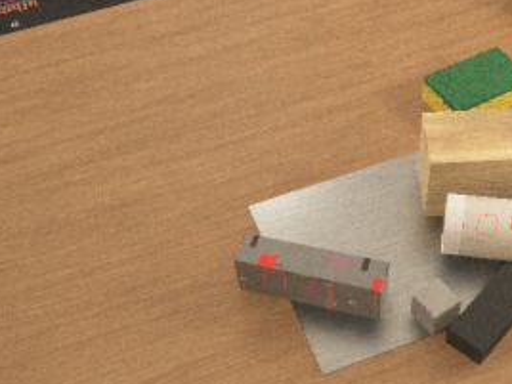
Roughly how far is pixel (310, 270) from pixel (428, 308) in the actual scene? 10.8 centimetres
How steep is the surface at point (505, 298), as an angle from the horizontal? 0 degrees
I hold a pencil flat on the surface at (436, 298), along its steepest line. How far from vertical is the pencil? 89 degrees
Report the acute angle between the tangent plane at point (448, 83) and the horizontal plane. 1 degree
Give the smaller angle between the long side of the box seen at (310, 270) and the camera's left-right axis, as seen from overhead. 19 degrees
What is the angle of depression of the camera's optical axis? 49 degrees
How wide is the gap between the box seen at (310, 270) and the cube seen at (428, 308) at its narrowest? 2.5 centimetres
